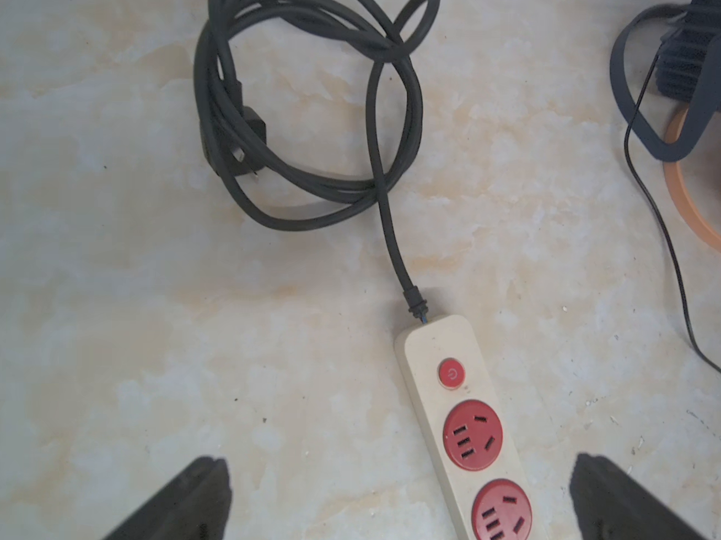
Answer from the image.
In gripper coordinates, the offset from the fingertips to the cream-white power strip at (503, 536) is 6 centimetres to the right, 14 centimetres down and 6 centimetres forward.
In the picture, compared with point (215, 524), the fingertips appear higher.
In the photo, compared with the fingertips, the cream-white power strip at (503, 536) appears lower.
